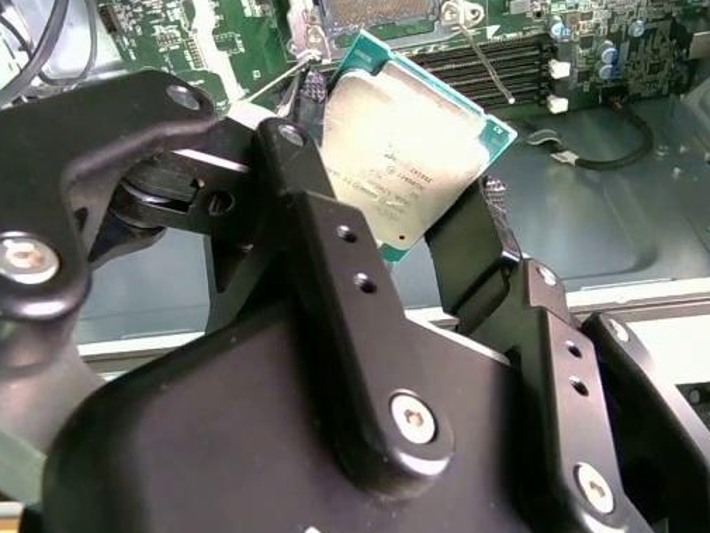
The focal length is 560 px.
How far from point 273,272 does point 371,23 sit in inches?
8.96

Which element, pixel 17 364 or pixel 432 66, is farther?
pixel 432 66

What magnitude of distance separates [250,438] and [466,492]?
0.030 m

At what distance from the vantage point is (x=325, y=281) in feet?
0.263

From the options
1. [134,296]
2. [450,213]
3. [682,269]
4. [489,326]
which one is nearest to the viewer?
[489,326]

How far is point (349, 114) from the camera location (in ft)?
0.453

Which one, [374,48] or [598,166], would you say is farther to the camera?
[598,166]

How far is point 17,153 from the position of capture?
73 mm

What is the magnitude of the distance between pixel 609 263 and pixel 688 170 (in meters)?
0.066

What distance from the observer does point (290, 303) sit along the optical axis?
0.085 m

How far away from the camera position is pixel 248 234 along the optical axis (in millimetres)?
116

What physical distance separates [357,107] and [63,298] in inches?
3.65

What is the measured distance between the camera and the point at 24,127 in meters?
0.077

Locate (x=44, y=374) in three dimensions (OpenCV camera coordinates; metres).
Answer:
(-0.036, 0.013, 0.065)

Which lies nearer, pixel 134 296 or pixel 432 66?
pixel 134 296

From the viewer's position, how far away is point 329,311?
0.077 m

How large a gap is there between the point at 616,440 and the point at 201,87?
0.919ft

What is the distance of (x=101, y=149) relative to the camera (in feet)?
0.272

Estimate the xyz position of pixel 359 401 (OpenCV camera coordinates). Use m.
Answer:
(0.001, 0.016, 0.066)

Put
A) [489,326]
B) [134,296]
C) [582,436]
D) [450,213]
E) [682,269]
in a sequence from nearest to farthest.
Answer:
[582,436] → [489,326] → [450,213] → [682,269] → [134,296]

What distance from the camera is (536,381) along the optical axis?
0.093 m

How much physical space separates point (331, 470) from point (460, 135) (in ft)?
0.327

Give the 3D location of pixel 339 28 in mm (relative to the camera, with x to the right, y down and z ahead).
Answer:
(-8, -122, 287)
